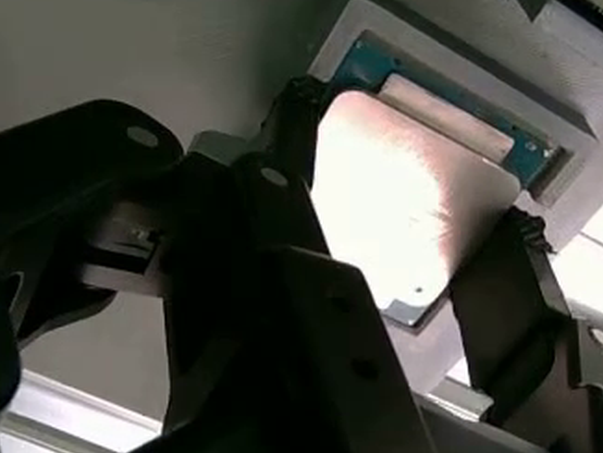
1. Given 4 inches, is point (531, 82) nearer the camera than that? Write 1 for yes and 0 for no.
0
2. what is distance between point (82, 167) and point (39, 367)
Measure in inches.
That's roughly 4.8 inches.
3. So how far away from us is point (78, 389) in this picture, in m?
Around 0.207 metres.
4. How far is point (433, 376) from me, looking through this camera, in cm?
Estimated at 19.1 centimetres.
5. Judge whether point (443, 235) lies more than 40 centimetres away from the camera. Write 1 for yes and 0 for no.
0
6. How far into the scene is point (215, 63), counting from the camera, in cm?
Depth: 15.1 centimetres.
